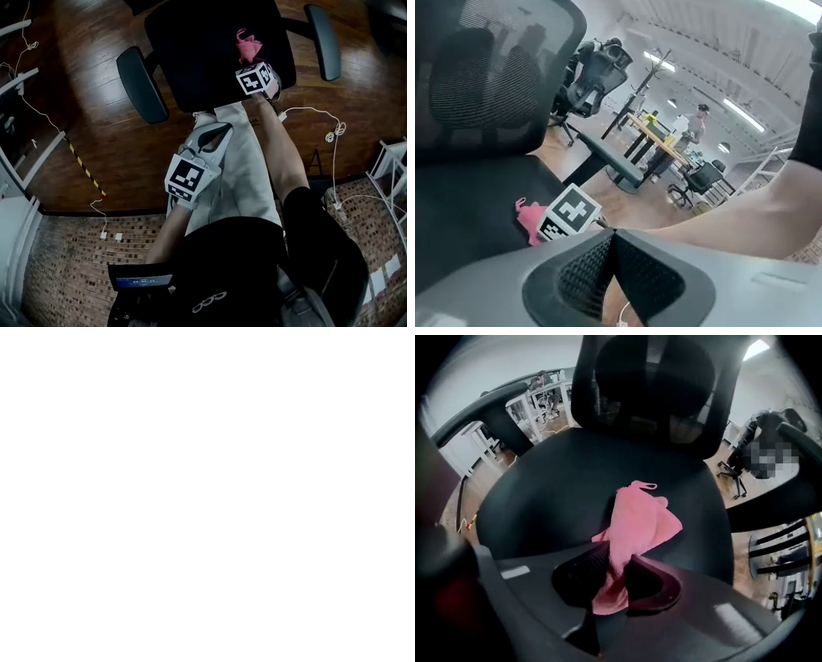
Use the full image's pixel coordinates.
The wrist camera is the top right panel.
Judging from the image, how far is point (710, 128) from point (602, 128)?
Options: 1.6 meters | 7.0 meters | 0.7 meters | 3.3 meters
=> 3.3 meters
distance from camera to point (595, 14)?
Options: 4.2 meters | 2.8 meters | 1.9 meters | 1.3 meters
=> 2.8 meters
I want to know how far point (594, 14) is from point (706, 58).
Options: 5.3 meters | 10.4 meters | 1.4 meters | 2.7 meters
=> 2.7 meters
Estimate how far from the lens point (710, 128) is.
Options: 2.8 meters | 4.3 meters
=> 4.3 meters
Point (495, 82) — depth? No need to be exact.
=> 0.3 meters
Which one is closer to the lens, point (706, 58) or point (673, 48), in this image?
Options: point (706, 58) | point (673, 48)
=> point (706, 58)
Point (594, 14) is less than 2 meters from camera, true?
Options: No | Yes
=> No
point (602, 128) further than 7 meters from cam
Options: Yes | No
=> No
